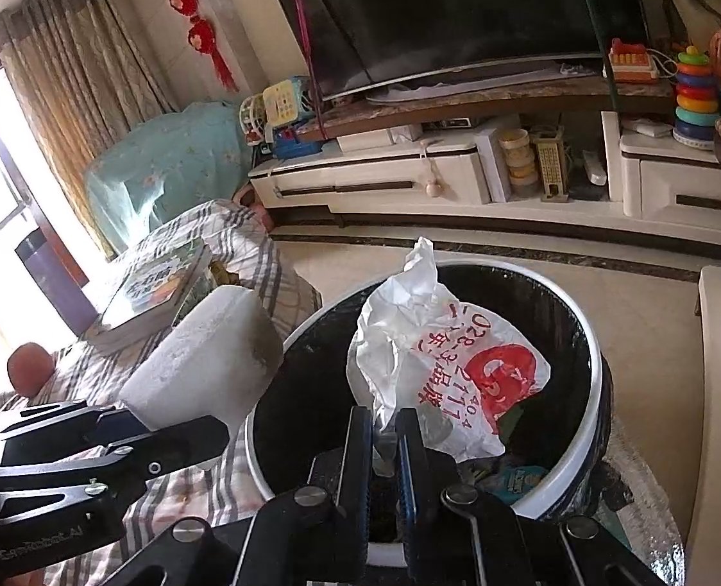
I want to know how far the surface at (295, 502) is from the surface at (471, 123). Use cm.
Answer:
The actual distance between the surface at (295, 502) and the surface at (471, 123) is close to 124.0 cm.
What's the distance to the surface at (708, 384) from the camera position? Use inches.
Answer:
Relative to the camera, the surface at (708, 384) sits at a depth of 17.6 in.
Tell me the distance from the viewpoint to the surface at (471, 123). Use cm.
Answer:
The surface at (471, 123) has a depth from the camera of 111.4 cm.
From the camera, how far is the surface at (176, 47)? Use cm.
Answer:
The range from the camera to the surface at (176, 47) is 195.3 cm.
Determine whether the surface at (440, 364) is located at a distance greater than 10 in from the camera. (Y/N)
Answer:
N
